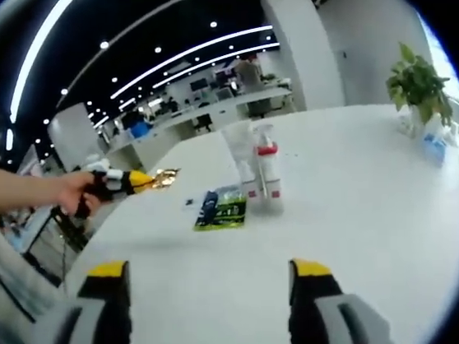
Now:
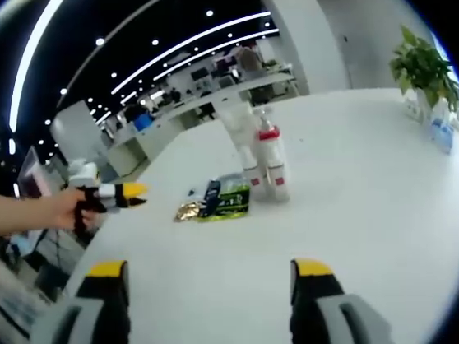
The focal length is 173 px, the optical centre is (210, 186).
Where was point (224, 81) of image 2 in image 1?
[223, 93]
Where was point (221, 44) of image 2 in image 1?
[222, 55]
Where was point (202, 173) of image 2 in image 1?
[201, 183]
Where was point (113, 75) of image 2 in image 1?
[114, 79]
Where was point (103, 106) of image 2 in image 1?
[101, 110]
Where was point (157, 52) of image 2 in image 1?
[159, 60]
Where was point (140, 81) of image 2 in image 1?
[139, 87]
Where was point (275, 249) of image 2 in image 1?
[271, 257]
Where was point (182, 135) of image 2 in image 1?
[180, 144]
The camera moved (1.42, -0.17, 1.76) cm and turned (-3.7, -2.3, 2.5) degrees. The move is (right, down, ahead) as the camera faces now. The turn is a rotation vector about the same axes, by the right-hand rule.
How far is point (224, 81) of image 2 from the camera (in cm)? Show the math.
Match in image 1: (223, 93)
Lens distortion: too large to triangulate
Depth: about 353.1 cm
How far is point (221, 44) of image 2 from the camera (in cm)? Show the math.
Match in image 1: (222, 55)
Lens distortion: too large to triangulate
Depth: about 401.3 cm
